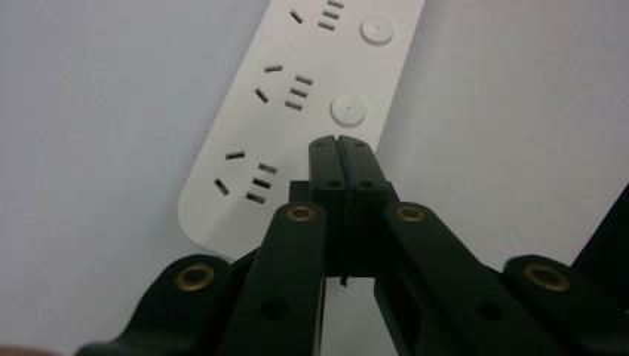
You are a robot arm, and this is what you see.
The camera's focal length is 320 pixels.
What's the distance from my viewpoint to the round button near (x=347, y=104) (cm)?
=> 13.5 cm
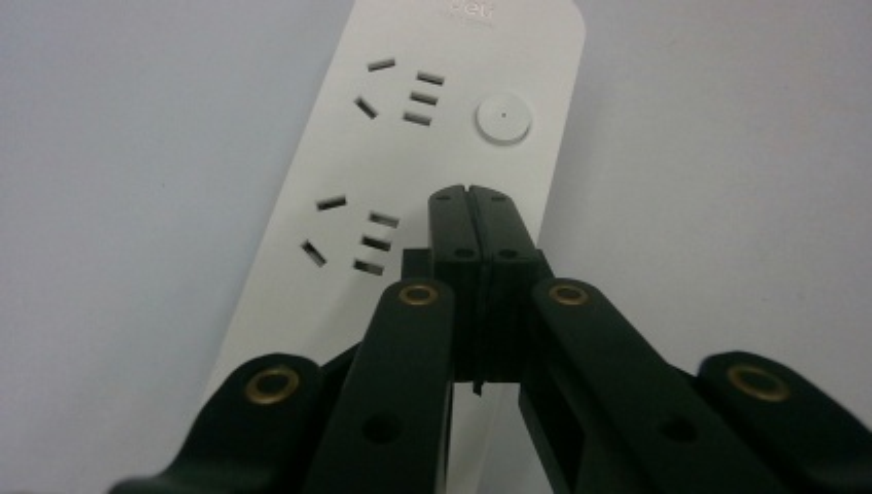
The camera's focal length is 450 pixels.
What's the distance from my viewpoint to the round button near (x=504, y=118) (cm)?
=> 11.8 cm
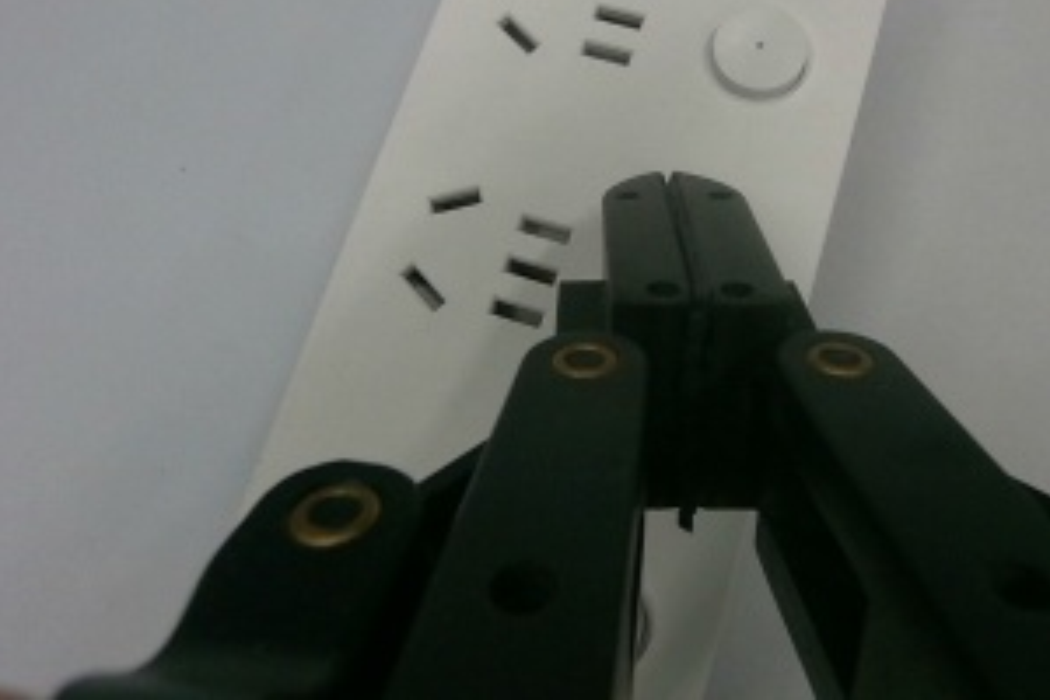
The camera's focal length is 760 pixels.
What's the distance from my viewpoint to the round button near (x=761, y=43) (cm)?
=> 11.4 cm
